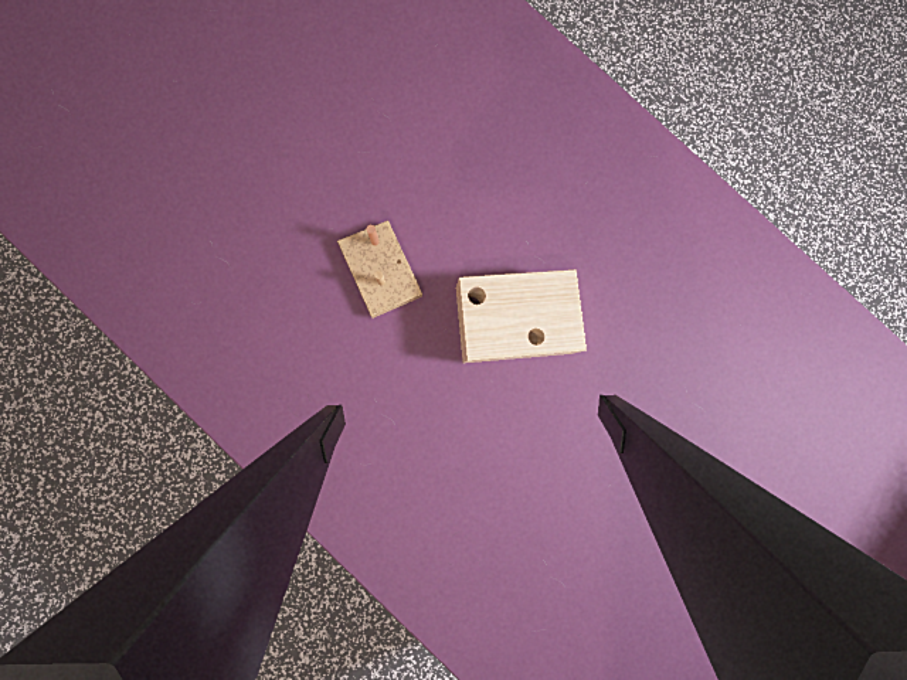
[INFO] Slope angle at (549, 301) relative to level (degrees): 0
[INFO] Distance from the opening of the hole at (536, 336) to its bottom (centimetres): 2.1
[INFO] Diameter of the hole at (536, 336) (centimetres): 1.6
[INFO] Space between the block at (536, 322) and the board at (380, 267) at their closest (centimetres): 3.4
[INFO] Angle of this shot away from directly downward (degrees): 8
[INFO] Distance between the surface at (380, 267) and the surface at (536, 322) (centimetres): 15.6
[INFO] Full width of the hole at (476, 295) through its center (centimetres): 1.7
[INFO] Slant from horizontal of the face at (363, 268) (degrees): 0
